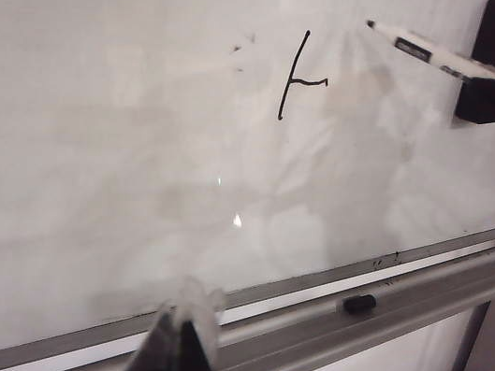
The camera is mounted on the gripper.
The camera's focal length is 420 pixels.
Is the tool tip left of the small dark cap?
Yes.
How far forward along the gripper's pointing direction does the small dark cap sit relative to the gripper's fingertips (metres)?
0.271
